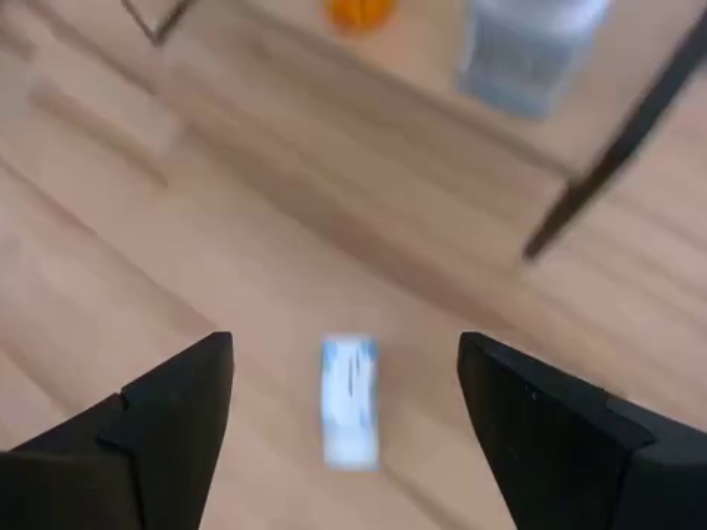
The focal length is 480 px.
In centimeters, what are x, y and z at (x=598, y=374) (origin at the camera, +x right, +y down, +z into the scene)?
(16.8, 7.6, 34.7)

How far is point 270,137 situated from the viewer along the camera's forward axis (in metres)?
0.418

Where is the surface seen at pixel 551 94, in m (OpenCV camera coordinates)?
(0.086, -0.074, 0.219)

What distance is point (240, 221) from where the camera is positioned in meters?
0.405

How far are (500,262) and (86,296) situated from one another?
1.159 feet

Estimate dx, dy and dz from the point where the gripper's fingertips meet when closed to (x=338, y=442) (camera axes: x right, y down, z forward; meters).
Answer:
(-0.010, 0.097, 0.202)

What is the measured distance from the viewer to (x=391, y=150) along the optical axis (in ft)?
1.316

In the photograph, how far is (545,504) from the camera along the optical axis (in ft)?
0.258

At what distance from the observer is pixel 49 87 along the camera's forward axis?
0.464 meters

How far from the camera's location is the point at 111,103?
44.9 centimetres

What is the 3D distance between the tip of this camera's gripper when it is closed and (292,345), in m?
0.274

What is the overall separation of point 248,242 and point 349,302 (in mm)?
101

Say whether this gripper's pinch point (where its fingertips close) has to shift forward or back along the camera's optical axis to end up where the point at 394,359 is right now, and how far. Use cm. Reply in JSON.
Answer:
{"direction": "forward", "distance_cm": 25.5}

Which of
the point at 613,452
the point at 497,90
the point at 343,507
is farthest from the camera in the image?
the point at 343,507

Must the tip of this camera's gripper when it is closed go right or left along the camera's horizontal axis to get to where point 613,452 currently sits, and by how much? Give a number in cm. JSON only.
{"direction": "right", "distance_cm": 3.4}

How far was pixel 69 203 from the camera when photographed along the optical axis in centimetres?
43.1

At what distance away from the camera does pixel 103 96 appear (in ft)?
1.483

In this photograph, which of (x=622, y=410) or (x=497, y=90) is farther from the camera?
(x=497, y=90)

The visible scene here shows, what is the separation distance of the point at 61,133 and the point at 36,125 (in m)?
0.034

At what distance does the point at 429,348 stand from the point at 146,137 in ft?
1.048

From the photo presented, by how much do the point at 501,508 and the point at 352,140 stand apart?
0.981 ft

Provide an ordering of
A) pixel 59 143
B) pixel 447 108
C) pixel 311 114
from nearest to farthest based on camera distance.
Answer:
pixel 447 108
pixel 311 114
pixel 59 143

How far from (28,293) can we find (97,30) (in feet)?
0.917

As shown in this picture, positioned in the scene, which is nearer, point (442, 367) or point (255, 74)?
point (442, 367)

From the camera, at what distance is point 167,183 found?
42.2 centimetres

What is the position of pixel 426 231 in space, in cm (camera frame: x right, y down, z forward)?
(5.6, -2.6, 38.3)
